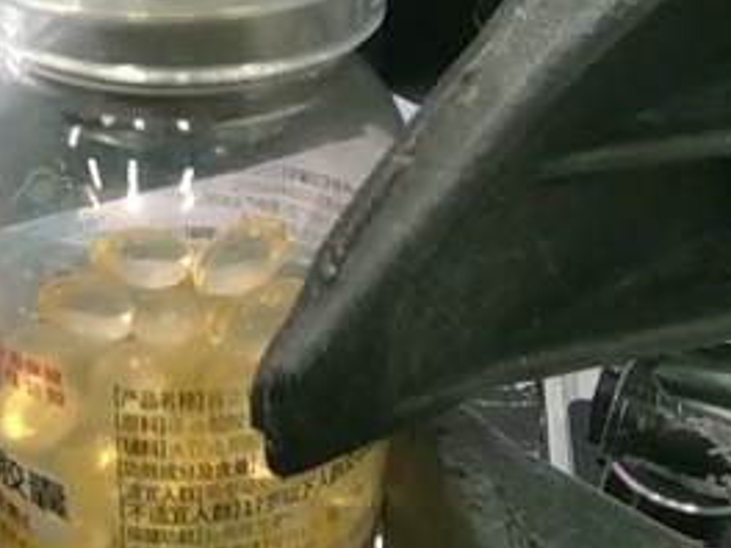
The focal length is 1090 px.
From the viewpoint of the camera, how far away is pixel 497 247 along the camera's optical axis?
101mm

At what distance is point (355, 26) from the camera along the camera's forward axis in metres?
0.096

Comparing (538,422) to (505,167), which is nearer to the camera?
(505,167)

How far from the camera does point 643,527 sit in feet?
0.308

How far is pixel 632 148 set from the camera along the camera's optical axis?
10.7 cm

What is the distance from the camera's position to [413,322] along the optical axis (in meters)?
0.097

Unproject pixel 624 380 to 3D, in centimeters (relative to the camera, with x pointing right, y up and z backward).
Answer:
(10.5, -4.4, -47.1)

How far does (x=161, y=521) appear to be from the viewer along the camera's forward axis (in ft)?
0.350

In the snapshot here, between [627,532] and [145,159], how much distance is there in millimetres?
50

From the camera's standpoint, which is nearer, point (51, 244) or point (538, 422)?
point (51, 244)

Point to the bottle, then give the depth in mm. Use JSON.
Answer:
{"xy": [164, 244], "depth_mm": 95}

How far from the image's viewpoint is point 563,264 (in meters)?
0.112

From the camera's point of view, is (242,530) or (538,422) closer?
(242,530)

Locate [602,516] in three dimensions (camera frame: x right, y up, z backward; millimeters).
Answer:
(19, -20, -94)

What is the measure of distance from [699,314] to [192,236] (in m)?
0.060

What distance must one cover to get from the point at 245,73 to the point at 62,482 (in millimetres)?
45

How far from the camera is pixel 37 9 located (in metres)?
0.087
